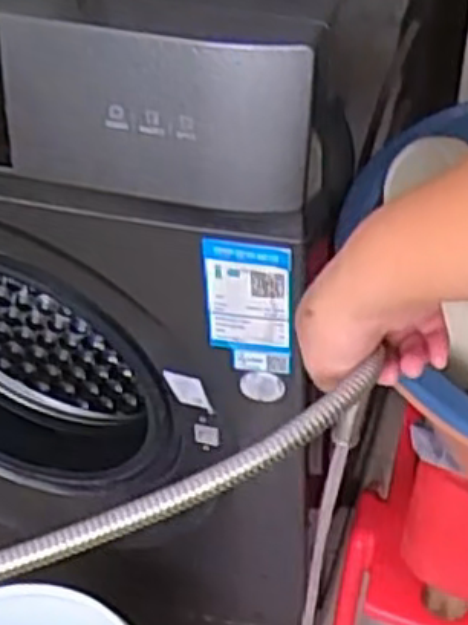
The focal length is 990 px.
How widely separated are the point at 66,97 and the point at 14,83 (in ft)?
0.125

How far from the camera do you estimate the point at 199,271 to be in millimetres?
774

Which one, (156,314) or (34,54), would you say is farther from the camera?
(156,314)

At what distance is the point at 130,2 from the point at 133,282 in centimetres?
22.0

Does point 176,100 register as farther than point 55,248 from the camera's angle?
No

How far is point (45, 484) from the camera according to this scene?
3.569ft

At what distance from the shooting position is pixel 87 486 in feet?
3.426

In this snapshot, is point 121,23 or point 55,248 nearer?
point 121,23

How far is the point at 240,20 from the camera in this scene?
0.642 metres

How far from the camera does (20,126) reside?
708 millimetres

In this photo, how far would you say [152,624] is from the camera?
1.199 m

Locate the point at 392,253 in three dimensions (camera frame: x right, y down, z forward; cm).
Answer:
(7.2, -2.7, 44.7)

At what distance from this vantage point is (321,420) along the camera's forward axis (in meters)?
0.491

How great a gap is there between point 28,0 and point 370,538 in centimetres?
64.0

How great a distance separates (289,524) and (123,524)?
0.624 metres

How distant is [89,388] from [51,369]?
2.22 inches

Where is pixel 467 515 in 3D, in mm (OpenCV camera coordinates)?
(195, 169, 817)

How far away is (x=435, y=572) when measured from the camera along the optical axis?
34.77 inches

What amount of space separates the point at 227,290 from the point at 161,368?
5.15 inches

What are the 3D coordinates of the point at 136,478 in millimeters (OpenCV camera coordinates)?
(-97, 166, 998)

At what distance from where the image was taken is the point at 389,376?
20.64 inches
